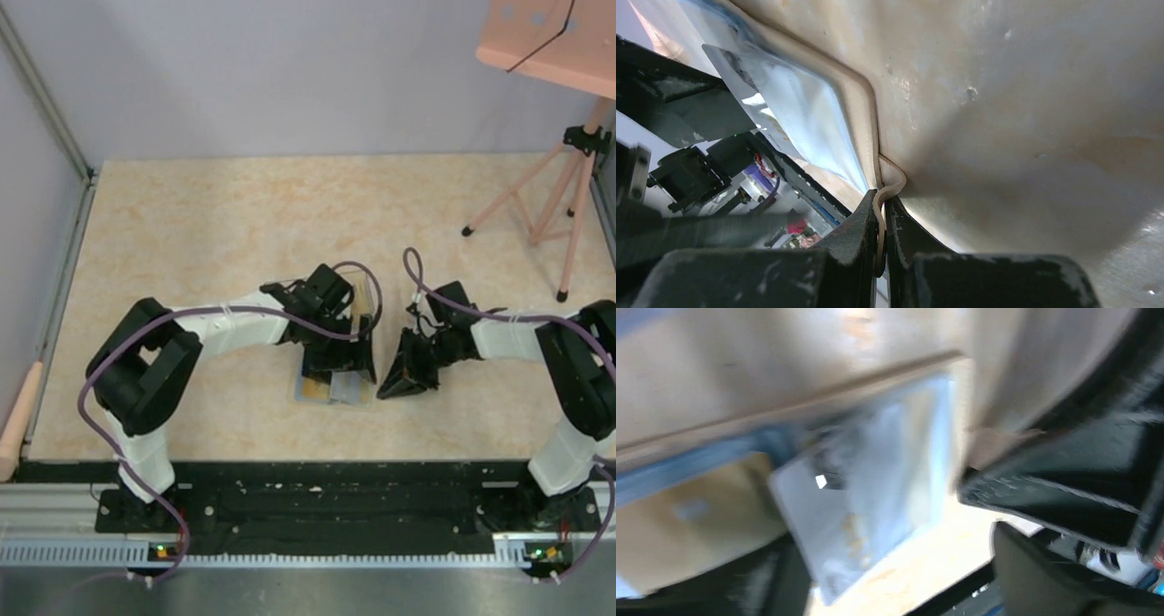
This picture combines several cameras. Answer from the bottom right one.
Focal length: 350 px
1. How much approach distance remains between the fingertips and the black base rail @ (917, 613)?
1.8 cm
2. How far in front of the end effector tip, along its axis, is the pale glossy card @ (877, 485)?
1.6 cm
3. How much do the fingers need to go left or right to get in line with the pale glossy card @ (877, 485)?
1.1 cm left
